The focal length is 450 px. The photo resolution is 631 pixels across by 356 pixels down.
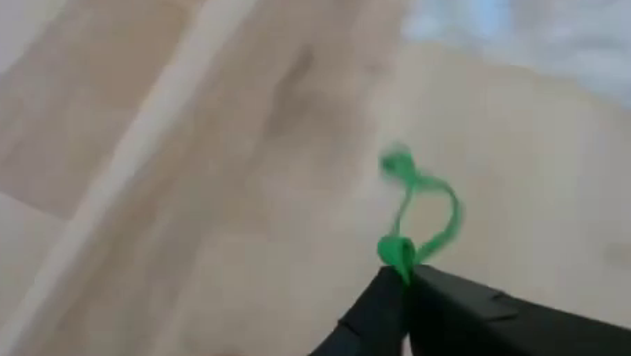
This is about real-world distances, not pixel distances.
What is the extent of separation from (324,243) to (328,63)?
0.259ft

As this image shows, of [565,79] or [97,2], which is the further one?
[565,79]

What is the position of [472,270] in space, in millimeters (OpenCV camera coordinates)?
(64, 38, 175)

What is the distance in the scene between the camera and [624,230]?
192mm

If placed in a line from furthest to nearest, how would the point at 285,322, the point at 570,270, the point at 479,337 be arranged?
1. the point at 570,270
2. the point at 285,322
3. the point at 479,337

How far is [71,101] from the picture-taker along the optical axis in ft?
0.575

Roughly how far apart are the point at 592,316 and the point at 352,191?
0.379 ft

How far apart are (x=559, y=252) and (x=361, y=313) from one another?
14.6cm

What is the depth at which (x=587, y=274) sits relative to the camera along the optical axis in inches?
7.15

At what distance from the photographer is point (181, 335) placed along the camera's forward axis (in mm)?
153

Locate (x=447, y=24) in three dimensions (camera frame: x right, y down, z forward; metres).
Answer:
(0.064, -0.074, 0.214)

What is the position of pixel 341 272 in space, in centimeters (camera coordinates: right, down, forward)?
(1.0, 3.6, 16.8)

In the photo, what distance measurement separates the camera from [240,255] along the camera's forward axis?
165mm

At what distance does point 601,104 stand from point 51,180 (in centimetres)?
24.2

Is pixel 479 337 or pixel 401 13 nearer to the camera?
pixel 479 337

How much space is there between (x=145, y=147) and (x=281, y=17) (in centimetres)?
8.1

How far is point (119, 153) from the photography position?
17.1 centimetres

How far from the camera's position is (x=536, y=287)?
177mm

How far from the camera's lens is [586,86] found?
21.6 cm

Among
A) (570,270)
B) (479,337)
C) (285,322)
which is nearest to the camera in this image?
(479,337)

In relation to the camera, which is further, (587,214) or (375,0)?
(375,0)

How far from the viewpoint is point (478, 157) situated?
0.193 m

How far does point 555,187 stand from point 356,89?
0.100 meters
